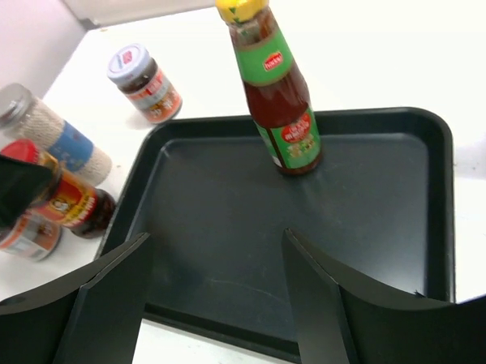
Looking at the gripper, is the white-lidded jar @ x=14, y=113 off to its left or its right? Left.
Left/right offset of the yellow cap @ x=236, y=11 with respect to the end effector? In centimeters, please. Right: 1.1 cm.
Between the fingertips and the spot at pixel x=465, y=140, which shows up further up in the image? The spot at pixel x=465, y=140.
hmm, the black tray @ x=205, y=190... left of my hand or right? Left.
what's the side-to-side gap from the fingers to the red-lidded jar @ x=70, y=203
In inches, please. Left: 6.6 in.
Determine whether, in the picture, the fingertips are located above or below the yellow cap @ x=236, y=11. Below.
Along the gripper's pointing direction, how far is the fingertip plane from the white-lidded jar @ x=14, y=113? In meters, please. 0.209 m.
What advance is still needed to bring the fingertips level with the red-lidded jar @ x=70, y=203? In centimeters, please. 14.0 cm.
